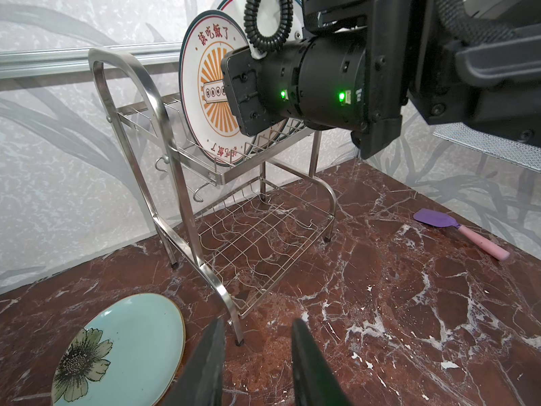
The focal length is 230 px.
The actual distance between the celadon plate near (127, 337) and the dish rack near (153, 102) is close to 40cm.
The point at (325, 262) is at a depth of 55cm.
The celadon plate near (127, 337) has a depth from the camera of 40cm.
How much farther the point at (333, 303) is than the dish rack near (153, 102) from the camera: 26cm.
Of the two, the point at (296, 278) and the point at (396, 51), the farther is the point at (296, 278).
